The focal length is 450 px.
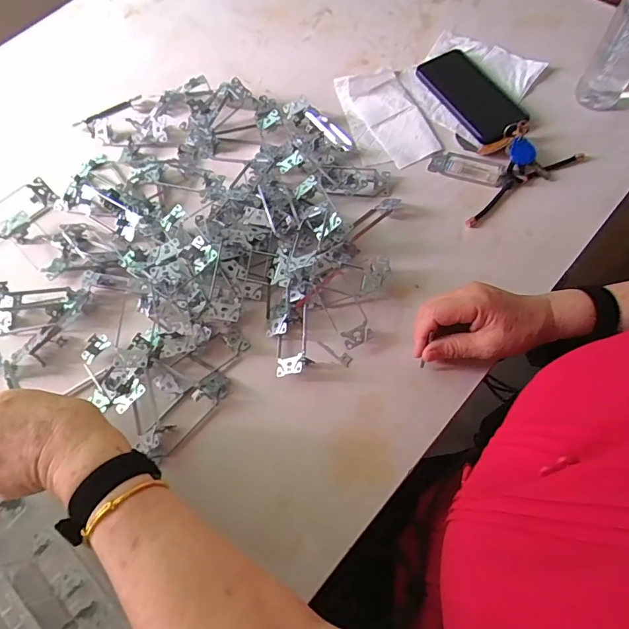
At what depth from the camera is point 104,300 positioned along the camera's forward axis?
0.531 m

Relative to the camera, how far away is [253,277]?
0.526 m

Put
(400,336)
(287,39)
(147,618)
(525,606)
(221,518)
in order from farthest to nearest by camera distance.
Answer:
1. (287,39)
2. (400,336)
3. (221,518)
4. (147,618)
5. (525,606)

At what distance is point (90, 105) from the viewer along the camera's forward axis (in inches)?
24.87

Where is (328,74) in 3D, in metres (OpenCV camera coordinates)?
(0.021, -0.358, 0.663)

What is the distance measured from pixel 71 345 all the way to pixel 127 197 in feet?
0.632

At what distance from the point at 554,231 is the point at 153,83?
0.584 metres

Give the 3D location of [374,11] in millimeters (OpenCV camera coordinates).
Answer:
(96, -485, 713)

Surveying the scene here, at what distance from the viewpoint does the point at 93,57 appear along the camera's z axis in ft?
2.243

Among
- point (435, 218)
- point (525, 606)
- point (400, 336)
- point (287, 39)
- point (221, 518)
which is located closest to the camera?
point (525, 606)

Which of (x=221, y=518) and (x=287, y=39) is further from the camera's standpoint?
(x=287, y=39)

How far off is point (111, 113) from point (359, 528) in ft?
2.030

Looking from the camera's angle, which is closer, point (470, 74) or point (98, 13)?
point (470, 74)

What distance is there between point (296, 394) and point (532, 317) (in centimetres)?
24.8

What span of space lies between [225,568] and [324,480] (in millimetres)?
162

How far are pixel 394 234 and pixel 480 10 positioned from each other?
1.458 ft

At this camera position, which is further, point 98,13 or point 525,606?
point 98,13

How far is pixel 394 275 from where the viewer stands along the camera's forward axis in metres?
0.523

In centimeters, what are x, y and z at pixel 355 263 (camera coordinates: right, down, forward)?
(4.8, -5.8, 51.5)

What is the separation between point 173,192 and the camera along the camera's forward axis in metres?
0.588

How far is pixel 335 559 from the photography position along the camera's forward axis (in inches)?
16.05

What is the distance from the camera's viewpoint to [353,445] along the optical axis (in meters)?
0.454

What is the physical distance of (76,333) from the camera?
0.517 metres
